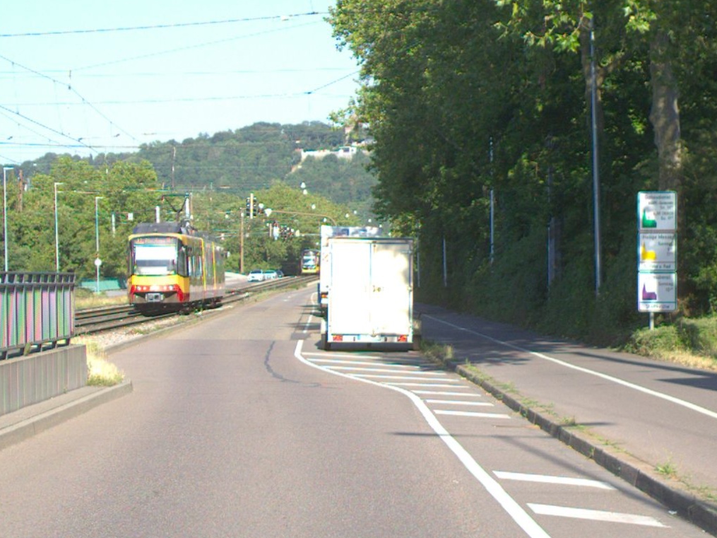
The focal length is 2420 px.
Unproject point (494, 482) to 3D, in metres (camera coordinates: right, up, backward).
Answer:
(1.08, -1.67, -19.15)

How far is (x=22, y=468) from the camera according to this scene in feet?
64.2

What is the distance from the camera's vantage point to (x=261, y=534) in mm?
14948

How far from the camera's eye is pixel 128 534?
14.9 metres

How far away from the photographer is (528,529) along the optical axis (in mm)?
15504

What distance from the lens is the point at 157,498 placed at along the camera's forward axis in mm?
17244

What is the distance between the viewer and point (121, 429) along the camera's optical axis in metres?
25.0

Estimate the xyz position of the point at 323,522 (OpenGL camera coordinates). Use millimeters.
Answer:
(-226, -1637, -15758)

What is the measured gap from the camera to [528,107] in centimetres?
6524

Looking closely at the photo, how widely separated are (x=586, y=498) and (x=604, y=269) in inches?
1641

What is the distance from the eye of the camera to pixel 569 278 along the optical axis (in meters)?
70.5

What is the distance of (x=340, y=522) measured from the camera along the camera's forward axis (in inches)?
622

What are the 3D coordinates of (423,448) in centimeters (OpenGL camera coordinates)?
(61, -168, -2284)

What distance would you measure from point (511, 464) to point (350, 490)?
3220 millimetres

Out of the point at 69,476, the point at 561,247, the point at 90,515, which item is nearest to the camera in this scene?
the point at 90,515

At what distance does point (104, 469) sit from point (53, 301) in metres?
8.84

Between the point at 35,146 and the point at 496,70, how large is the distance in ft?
84.1

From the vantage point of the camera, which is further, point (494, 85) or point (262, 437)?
point (494, 85)

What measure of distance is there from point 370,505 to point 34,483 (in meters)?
2.90

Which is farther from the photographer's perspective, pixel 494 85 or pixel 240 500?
pixel 494 85

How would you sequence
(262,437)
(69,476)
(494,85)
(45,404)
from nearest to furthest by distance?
(69,476) → (262,437) → (45,404) → (494,85)

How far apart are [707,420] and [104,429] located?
6304 mm

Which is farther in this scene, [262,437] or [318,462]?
[262,437]
